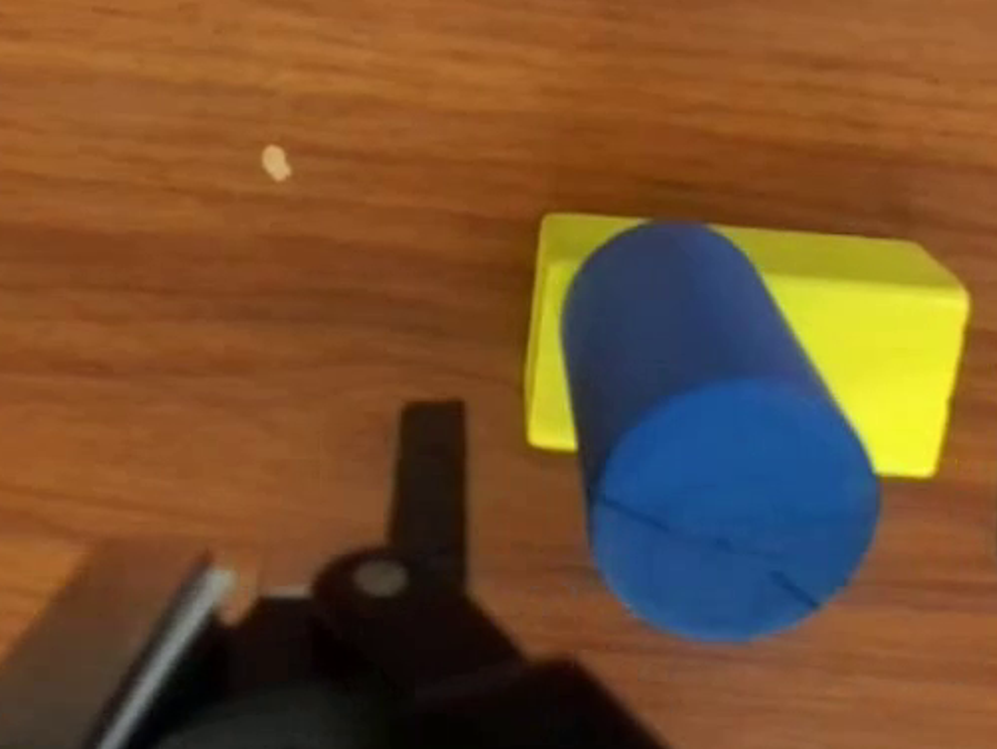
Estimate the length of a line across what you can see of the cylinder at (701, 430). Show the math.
Actual size ≈ 2.8 cm
Edge pixels: (586, 501), (810, 365)
Size in the image = sqrt((810 - 586)^2 + (501 - 365)^2) = 262 px
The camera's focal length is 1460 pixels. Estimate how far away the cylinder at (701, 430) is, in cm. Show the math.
Distance from the camera = focal length * actual size / size in the image = 1460 * 2.8 / 262 = 15.6 cm
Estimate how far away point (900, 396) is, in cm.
20.9
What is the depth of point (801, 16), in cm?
22.4
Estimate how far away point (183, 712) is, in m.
0.110
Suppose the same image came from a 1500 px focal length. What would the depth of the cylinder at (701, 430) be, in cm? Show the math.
Distance from the camera = focal length * actual size / size in the image = 1500 * 2.8 / 262 = 16.0 cm
